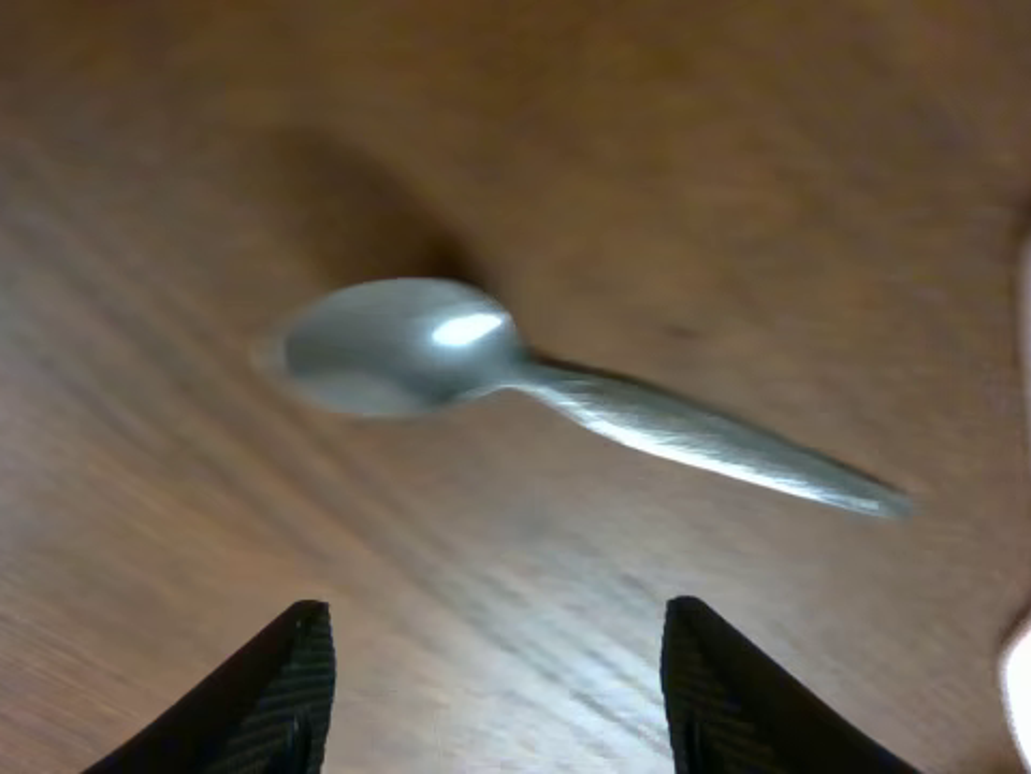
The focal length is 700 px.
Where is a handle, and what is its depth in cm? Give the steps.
Pixel: (621, 409)
Edge pixels: (703, 466), (720, 415)
Size in pixels = √((720 − 703)² + (466 − 415)²) = 54 px
Actual size ≈ 1.1 cm
Distance from the camera = focal length × actual size ÷ size in pixels = 700 × 1.1 ÷ 54 = 14.3 cm
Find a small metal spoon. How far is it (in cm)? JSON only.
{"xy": [402, 347], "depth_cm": 12.8}
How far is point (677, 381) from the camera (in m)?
0.136
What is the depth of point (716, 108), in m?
0.116
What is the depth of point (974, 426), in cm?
14.1
